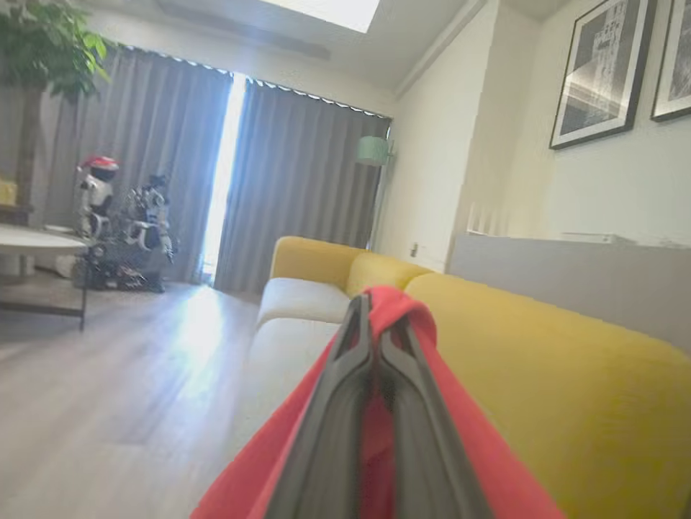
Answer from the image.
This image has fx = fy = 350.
point-to-point distance the surface at [568, 475]–the surface at [70, 249]: 2.16 metres
more remote of the surface at [109, 492] and the surface at [568, 475]: the surface at [109, 492]
viewer distance to the surface at [559, 254]: 1.14 metres
the surface at [171, 61] distance from the surface at [616, 174]: 3.75 metres
